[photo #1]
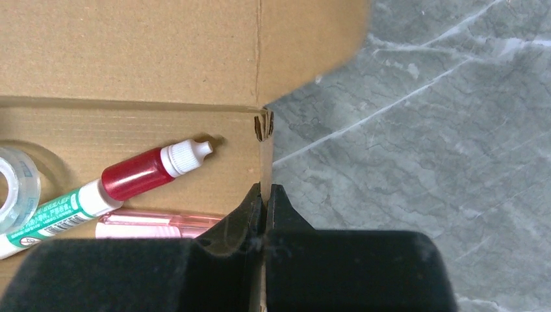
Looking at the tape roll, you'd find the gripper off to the right in this shot.
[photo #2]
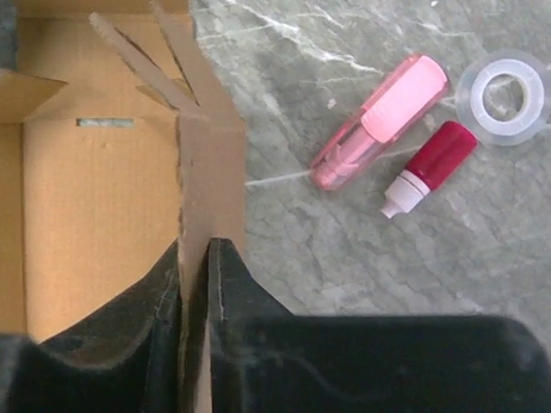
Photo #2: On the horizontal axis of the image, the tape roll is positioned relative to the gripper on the right.
